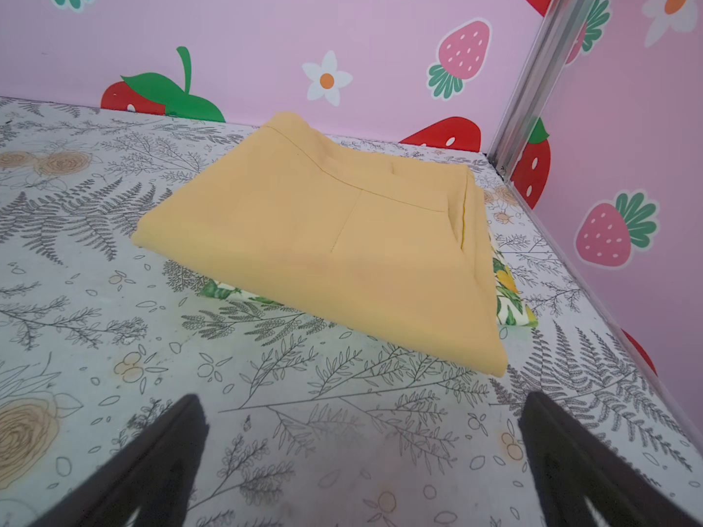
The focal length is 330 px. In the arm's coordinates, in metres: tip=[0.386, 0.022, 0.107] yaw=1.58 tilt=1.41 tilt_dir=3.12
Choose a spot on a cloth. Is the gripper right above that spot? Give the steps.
Cloth: at (351, 235)
Spot straight below the gripper: (330, 525)
Error right in the image ≈ -0.003 m
Error up in the image ≈ 0.144 m
Image right, in the arm's axes = (cos(yaw), sin(yaw)) = (cos(1.58), sin(1.58)) = (-0.009, 1.000)
Image up, in the arm's axes = (-sin(yaw), cos(yaw)) = (-1.000, -0.009)
Move = error right * image right + error up * image up = -0.003 * (-0.009, 1.000) + 0.144 * (-1.000, -0.009) = (-0.144, -0.004) m
Target = tip + move = (0.386, 0.022) + (-0.144, -0.004) = (0.242, 0.018) m
Length of the move = sqrt((-0.144)^2 + (-0.004)^2) = 0.144 m
Lined up (within 0.02 m)? 0.144 >= 0.02, so no
